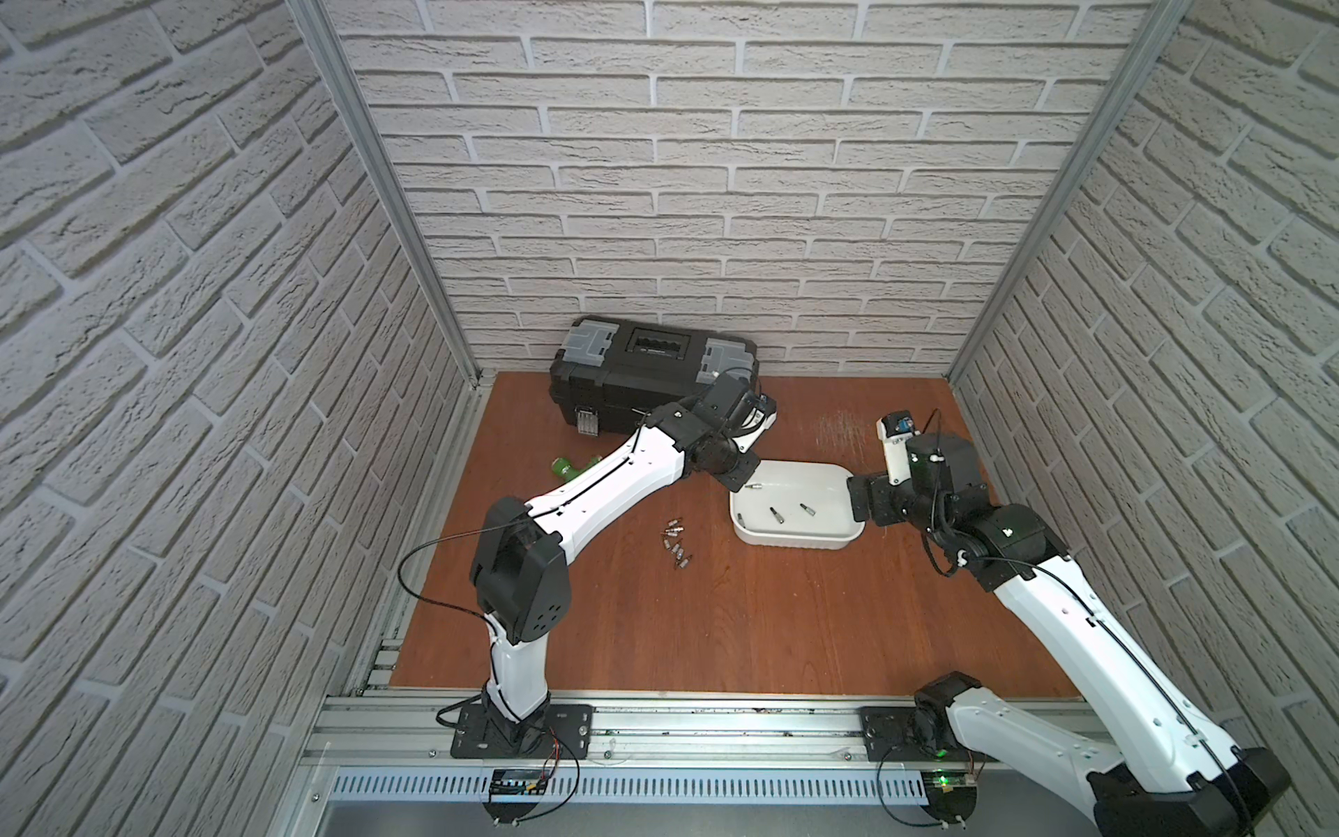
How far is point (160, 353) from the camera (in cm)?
51.5
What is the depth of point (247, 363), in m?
0.619
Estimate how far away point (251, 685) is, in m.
0.644
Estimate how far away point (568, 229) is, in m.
0.974
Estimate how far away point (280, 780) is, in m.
0.696
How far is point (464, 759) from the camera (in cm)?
73.3
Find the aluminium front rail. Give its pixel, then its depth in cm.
(672, 751), 74.1 cm
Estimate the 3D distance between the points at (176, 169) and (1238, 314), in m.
1.216
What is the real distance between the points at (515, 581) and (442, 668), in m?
0.482
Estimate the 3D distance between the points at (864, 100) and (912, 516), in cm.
65.7
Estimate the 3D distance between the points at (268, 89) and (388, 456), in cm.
56.2
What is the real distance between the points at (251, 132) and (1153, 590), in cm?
135.5
